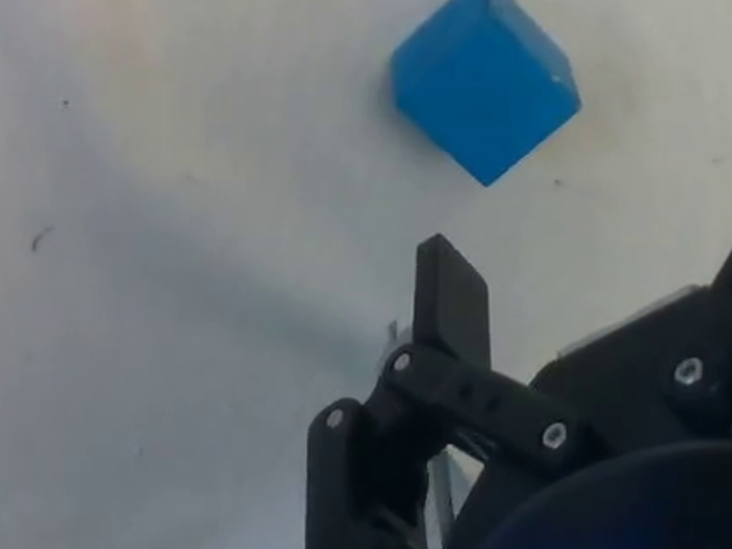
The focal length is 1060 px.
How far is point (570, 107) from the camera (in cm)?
38.2
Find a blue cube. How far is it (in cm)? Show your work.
Location: (485, 82)
Edges: (426, 21), (539, 142)
Size in the image = sqrt((539 - 426)^2 + (142 - 21)^2) = 166 px
Physical size: about 6.4 cm
Distance from the camera = focal length * physical size / size in the image = 1060 * 6.4 / 166 = 40.9 cm
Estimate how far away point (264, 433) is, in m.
0.53
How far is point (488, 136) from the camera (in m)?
0.39
